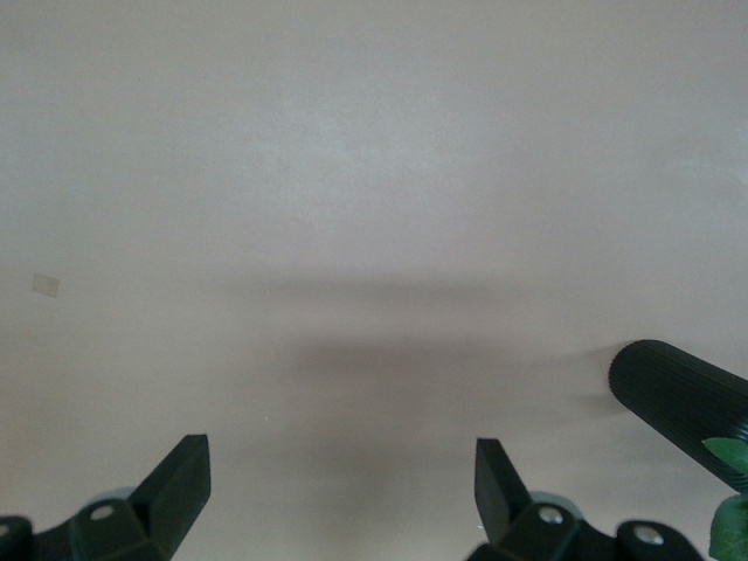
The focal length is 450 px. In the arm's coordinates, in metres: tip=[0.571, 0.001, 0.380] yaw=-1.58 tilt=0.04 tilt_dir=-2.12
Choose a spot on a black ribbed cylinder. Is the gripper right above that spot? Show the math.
Black ribbed cylinder: at (678, 399)
Spot straight below the gripper: (354, 289)
Offset right in the image: about 0.332 m
Offset up in the image: about -0.104 m
Image right, in the arm's axes = (cos(yaw), sin(yaw)) = (cos(-1.58), sin(-1.58)) = (-0.009, -1.000)
Image up, in the arm's axes = (-sin(yaw), cos(yaw)) = (1.000, -0.009)
Move = offset right * image right + offset up * image up = 0.332 * (-0.009, -1.000) + (-0.104) * (1.000, -0.009) = (-0.107, -0.331) m
New position = tip + move = (0.571, 0.001) + (-0.107, -0.331) = (0.464, -0.330) m
Distance to move = sqrt((-0.107)^2 + (-0.331)^2) = 0.348 m
Lined up (within 0.02 m)? 0.348 >= 0.02, so no
